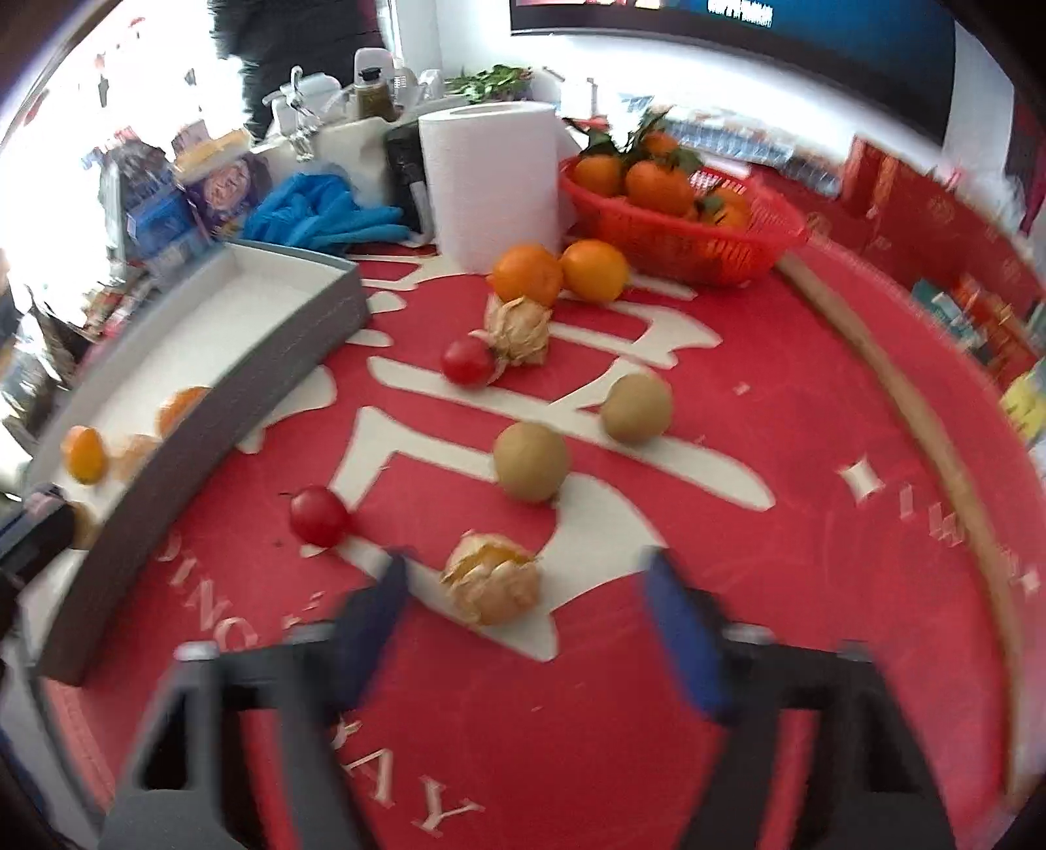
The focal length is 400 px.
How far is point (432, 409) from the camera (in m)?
0.164
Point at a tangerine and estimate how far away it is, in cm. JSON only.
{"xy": [524, 272], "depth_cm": 17.4}
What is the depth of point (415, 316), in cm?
20.4
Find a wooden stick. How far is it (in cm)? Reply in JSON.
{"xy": [797, 270], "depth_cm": 22.2}
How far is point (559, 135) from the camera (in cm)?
19.7
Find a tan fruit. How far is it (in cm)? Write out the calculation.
Position in the image: (637, 408)
Endpoints: (601, 408), (672, 408)
Span in the image = 672 − 601 = 71 px
True span ≈ 2.6 cm
Depth = focal length × true span / span in the image = 400 × 2.6 / 71 = 14.6 cm
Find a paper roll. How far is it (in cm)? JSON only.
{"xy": [491, 172], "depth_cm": 17.4}
